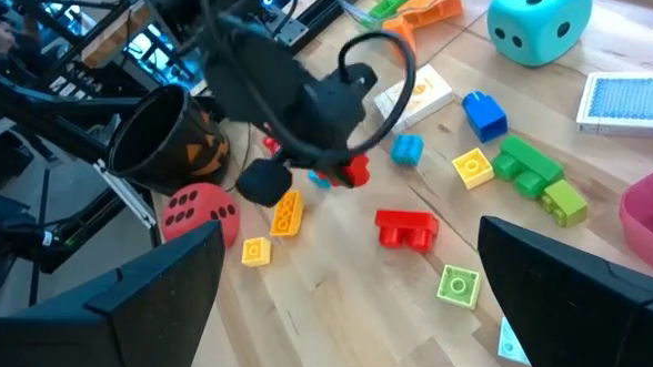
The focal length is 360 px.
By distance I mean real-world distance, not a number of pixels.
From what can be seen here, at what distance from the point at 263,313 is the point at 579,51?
0.495 meters

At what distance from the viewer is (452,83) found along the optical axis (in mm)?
489

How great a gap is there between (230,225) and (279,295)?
0.134 metres

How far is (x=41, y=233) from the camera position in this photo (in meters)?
0.723

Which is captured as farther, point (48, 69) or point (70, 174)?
point (70, 174)

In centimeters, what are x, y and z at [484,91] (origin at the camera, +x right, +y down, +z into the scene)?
(20.2, -11.8, 45.9)

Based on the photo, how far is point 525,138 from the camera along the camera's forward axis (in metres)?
0.403

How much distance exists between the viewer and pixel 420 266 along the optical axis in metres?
0.391

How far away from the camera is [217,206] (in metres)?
0.514

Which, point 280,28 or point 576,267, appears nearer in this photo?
point 576,267

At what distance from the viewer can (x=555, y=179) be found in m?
0.342

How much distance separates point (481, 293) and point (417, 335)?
0.075m

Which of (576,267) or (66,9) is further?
(66,9)

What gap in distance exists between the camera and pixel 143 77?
162.6 cm

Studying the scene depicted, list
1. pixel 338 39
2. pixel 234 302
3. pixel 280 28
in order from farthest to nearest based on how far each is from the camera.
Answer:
pixel 280 28, pixel 338 39, pixel 234 302

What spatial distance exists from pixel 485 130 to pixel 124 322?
414 millimetres

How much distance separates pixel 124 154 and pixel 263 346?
1.314 ft

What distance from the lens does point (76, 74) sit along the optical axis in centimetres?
152.5

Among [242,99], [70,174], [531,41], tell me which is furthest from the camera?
[70,174]

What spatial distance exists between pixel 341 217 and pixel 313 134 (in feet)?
0.547

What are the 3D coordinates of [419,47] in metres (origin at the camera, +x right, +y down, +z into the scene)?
(0.143, -0.211, 0.555)

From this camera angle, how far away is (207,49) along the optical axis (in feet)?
0.784

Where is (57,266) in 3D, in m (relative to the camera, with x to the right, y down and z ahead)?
(-0.556, 0.172, 0.742)
